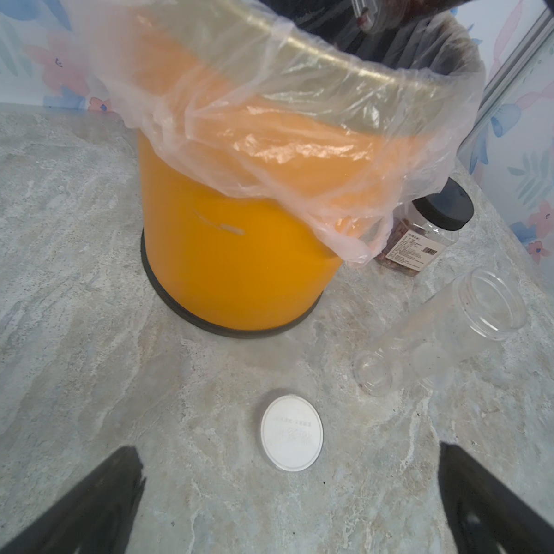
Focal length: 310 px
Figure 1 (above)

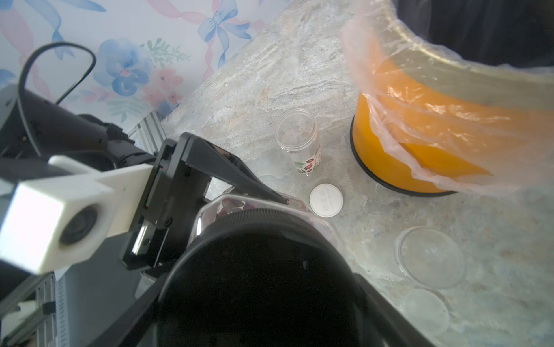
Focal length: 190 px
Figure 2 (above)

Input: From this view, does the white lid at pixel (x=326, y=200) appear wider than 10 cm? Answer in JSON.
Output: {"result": false}
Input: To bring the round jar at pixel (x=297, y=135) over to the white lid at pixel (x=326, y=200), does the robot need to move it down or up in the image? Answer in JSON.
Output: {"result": "down"}
